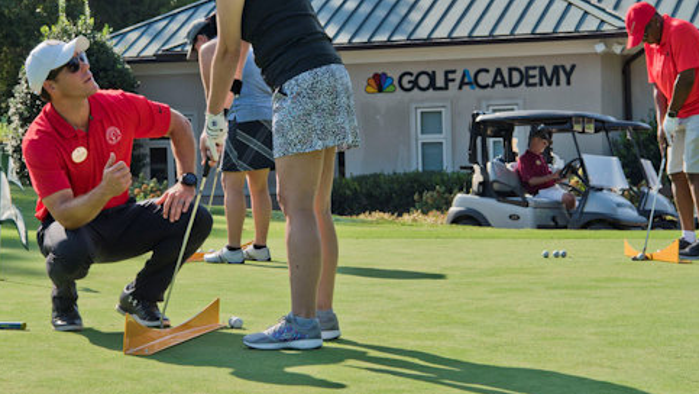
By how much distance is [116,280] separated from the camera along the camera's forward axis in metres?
8.03

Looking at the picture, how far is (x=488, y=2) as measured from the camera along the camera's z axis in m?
24.1

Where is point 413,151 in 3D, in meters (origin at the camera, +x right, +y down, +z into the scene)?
(1.33, -0.95, 24.35)

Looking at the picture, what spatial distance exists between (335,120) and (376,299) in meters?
1.92

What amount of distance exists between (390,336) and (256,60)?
141 cm

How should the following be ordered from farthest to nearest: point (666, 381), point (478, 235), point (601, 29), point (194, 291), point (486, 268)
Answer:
point (601, 29)
point (478, 235)
point (486, 268)
point (194, 291)
point (666, 381)

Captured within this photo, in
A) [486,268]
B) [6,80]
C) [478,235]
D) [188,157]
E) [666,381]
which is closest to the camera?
[666,381]

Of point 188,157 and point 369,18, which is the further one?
point 369,18

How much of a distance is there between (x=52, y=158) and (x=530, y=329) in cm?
237

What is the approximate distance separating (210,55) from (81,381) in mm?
4330

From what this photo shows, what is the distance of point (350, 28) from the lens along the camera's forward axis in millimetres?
24338

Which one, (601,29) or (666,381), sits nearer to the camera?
(666,381)

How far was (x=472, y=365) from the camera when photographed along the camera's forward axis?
455 cm

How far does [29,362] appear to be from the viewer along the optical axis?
15.2 feet

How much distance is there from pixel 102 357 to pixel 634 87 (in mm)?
20729

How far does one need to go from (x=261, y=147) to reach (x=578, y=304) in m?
3.02

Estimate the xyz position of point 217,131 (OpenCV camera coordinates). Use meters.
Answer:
(-0.61, -0.30, 5.34)

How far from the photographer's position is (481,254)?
987 cm

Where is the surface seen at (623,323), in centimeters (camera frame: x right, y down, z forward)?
(130, 60, 558)

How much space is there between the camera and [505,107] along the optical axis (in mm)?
23637

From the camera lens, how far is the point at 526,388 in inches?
160

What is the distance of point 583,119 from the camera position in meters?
15.4

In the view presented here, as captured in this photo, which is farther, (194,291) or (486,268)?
(486,268)
